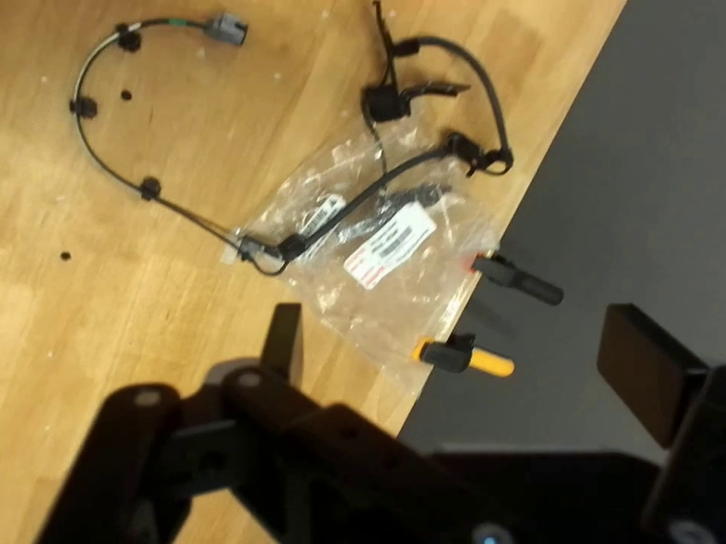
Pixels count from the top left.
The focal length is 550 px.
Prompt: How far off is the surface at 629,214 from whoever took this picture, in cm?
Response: 83

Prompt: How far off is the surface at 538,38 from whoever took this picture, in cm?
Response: 62

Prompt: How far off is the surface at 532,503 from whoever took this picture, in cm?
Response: 8

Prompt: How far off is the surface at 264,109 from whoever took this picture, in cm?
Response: 54

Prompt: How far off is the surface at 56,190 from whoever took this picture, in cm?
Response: 50

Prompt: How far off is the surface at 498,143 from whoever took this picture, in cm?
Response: 65

